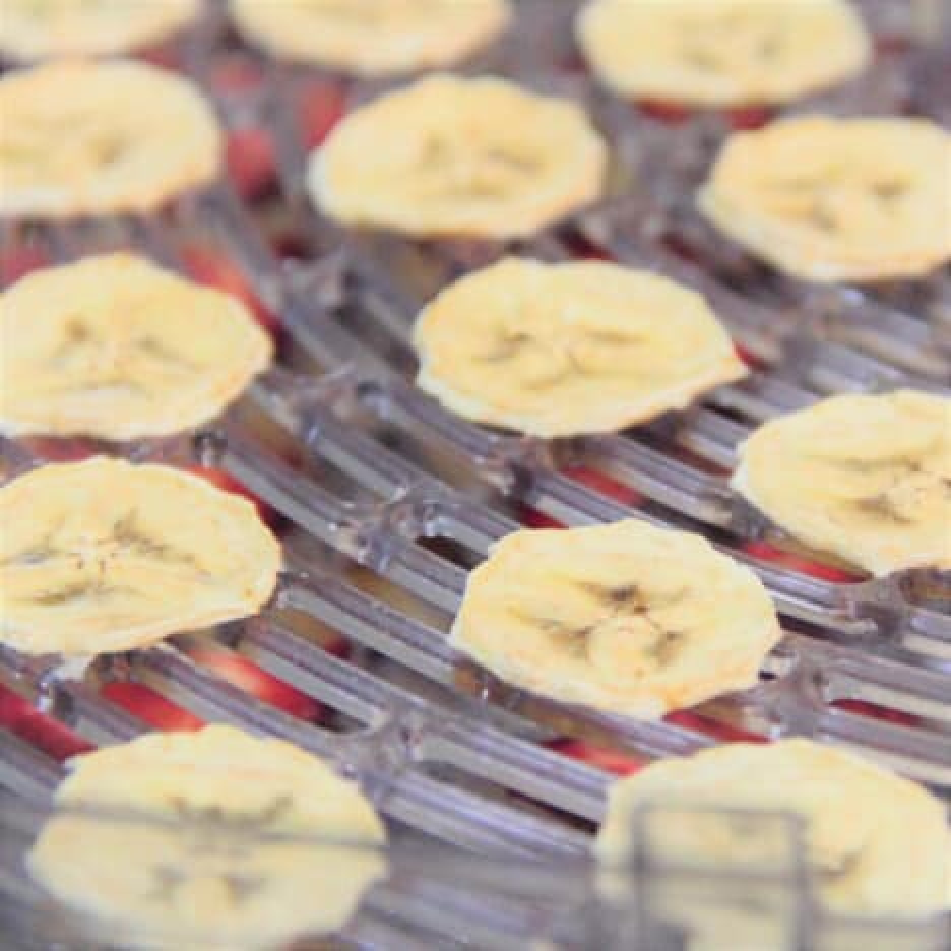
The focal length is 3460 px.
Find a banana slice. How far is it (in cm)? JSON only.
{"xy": [614, 618], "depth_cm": 32.4}
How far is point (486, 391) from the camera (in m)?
0.354
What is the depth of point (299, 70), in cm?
42.0
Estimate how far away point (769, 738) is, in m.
0.321
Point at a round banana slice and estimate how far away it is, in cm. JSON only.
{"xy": [210, 840], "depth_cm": 28.1}
